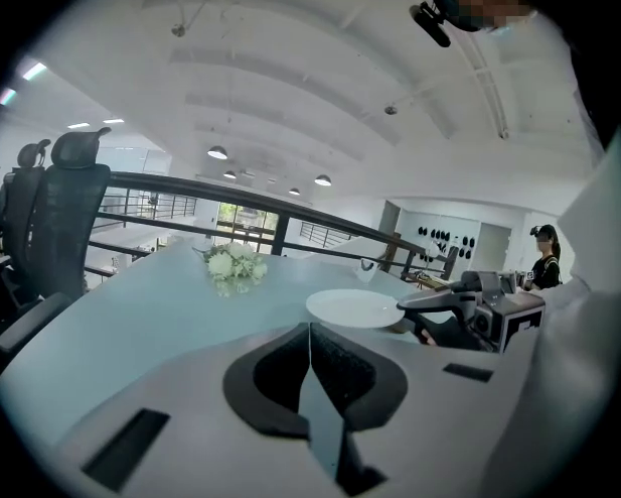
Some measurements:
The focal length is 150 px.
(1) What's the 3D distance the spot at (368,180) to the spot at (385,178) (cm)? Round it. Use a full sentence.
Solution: The distance separating the spot at (368,180) and the spot at (385,178) is roughly 59 centimetres.
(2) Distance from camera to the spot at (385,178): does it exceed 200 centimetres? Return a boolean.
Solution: true
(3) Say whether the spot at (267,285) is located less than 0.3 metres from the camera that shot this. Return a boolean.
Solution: false
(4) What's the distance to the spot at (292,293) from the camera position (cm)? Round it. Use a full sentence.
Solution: The distance between the lens and the spot at (292,293) is 36 centimetres.
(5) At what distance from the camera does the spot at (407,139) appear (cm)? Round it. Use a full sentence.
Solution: The range from the camera to the spot at (407,139) is 288 centimetres.
